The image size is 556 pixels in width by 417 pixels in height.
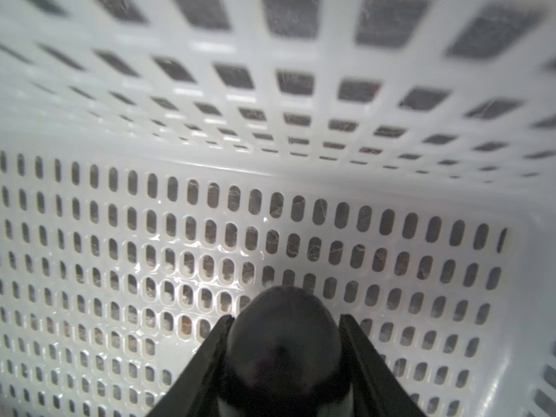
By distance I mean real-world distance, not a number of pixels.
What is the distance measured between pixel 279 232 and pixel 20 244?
13.5 centimetres

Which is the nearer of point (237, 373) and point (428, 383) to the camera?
point (237, 373)

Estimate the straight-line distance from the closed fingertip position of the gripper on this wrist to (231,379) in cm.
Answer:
2.8

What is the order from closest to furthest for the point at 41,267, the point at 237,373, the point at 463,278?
the point at 237,373
the point at 463,278
the point at 41,267

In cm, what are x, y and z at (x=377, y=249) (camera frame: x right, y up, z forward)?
(4.2, -1.6, 9.8)

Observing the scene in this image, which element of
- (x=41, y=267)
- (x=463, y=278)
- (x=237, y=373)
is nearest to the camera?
(x=237, y=373)

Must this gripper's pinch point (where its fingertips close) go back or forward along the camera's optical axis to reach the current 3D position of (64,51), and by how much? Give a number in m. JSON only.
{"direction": "back", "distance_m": 0.049}

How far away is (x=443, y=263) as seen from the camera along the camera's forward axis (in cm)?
9.5

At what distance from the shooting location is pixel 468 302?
96 millimetres

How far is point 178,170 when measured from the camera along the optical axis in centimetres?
10.1

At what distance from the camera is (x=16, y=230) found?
0.412 ft

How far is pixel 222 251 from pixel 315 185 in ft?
0.169

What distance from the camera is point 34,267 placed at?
0.420 ft

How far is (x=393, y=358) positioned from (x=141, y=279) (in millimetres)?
127

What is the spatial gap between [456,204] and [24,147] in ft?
0.629

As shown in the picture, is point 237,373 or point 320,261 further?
point 320,261

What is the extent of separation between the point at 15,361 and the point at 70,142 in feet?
0.426

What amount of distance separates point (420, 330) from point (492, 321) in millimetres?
29

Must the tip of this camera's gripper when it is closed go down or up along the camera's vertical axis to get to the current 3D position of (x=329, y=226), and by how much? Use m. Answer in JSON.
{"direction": "up", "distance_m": 0.040}

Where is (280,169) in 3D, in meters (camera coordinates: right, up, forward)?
(0.001, 0.015, 0.095)

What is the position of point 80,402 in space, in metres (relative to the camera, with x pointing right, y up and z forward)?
(-0.113, -0.105, 0.144)

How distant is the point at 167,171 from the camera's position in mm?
101

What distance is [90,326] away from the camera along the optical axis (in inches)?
5.15

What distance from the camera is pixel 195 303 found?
119 millimetres

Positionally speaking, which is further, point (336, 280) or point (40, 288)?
point (40, 288)

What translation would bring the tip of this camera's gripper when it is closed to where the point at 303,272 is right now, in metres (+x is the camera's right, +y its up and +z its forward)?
(0.008, 0.020, 0.009)

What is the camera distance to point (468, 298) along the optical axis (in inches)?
3.77
